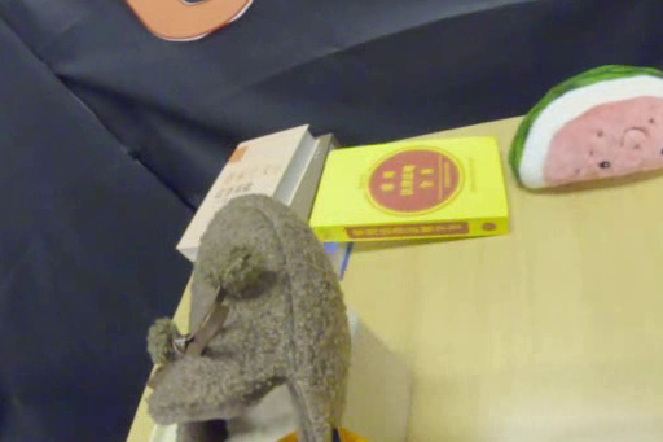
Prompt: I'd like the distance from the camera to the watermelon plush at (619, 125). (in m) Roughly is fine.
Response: Around 0.40 metres.

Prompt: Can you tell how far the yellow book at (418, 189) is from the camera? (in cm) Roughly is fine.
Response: Around 55 centimetres.

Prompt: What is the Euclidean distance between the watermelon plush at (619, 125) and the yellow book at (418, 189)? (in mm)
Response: Around 289 millimetres.

